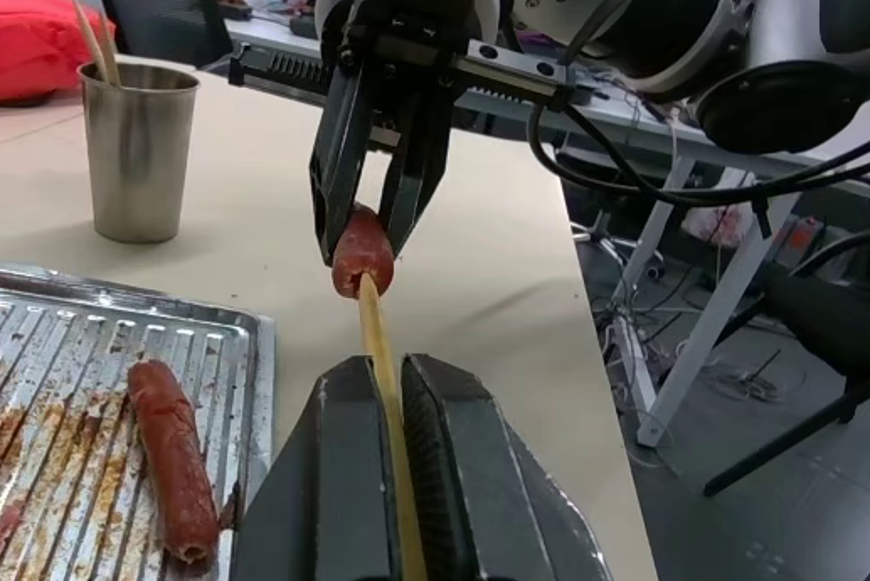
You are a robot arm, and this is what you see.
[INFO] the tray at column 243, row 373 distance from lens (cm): 28.0
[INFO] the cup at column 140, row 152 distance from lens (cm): 35.9
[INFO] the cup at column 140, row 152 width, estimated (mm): 53
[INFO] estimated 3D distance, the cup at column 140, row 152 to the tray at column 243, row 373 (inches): 6.1
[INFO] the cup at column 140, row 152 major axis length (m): 0.104
